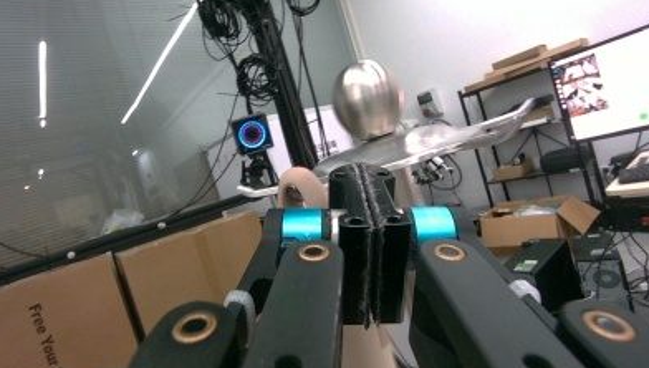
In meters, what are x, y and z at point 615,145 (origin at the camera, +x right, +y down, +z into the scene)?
(2.043, -0.274, 2.521)

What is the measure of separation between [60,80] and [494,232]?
10.335ft

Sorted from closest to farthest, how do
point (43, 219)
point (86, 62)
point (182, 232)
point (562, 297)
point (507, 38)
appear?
point (562, 297) → point (182, 232) → point (43, 219) → point (86, 62) → point (507, 38)

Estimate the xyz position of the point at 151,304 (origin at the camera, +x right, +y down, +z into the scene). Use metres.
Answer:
(-0.841, 0.584, 1.739)

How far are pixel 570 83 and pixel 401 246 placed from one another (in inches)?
70.19

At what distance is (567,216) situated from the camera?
2.305m

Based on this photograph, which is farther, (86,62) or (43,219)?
(86,62)

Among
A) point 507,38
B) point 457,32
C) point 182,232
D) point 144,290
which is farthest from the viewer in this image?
point 457,32

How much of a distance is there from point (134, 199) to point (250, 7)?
171.5 cm

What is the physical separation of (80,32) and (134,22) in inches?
15.17

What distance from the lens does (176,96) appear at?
2792 millimetres

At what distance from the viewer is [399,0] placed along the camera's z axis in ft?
11.342

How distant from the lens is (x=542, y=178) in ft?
9.615

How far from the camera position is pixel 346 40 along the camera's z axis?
3749 millimetres

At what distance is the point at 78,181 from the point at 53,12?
1.179 meters

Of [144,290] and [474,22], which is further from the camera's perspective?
[474,22]

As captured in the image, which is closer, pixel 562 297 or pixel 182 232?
pixel 562 297

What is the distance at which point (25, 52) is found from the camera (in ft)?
7.500

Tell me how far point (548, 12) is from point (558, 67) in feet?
4.990

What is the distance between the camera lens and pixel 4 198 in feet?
6.920

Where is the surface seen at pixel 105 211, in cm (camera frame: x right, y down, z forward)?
(-147.8, 18.4, 240.0)

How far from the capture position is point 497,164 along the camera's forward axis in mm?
3259

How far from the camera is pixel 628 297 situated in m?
1.427
